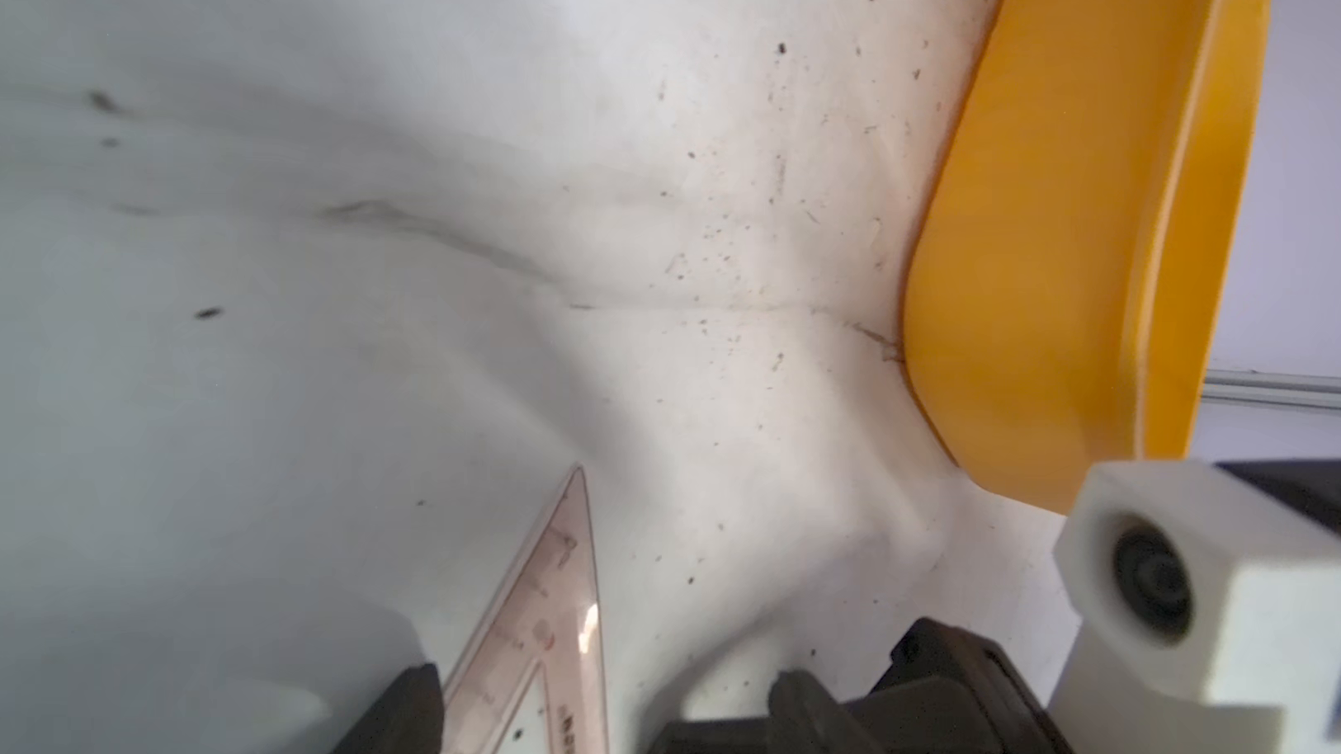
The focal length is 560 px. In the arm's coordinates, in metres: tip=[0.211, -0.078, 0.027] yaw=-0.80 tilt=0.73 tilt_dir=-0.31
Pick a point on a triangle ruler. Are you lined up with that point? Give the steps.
Triangle ruler: pixel (532, 721)
Going straight down, the gripper lands at: (558, 653)
Gap right in the picture ≈ -0.006 m
Gap up in the picture ≈ -0.010 m
Picture right, in the arm's axes = (cos(yaw), sin(yaw)) = (cos(-0.80), sin(-0.80)) = (0.697, -0.717)
Picture up, in the arm's axes = (-sin(yaw), cos(yaw)) = (0.717, 0.697)
Move = gap right * picture right + gap up * picture up = -0.006 * (0.697, -0.717) + (-0.010) * (0.717, 0.697) = (-0.011, -0.003) m
Target = tip + move = (0.211, -0.078) + (-0.011, -0.003) = (0.200, -0.081) m
Distance to move = sqrt((-0.011)^2 + (-0.003)^2) = 0.011 m
Lined up (within 0.02 m)? 0.011 < 0.02, so yes
